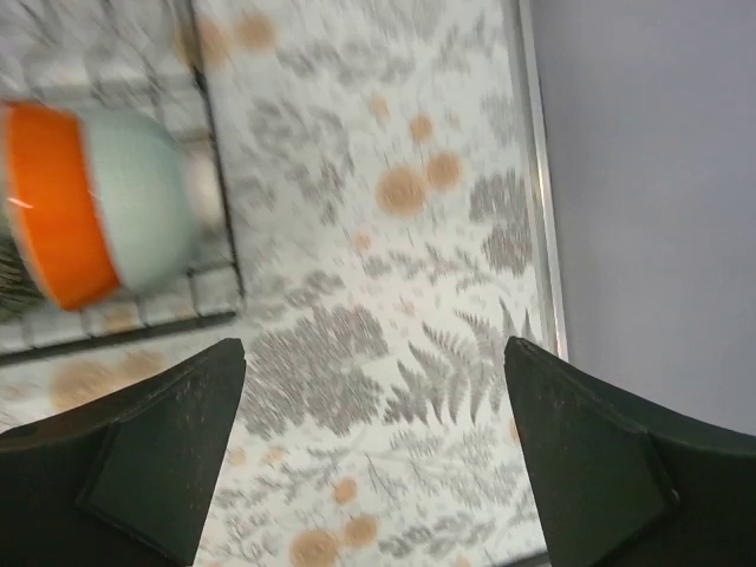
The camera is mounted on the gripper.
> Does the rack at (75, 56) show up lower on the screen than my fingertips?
no
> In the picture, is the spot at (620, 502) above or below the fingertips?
below
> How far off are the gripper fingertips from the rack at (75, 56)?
322 millimeters
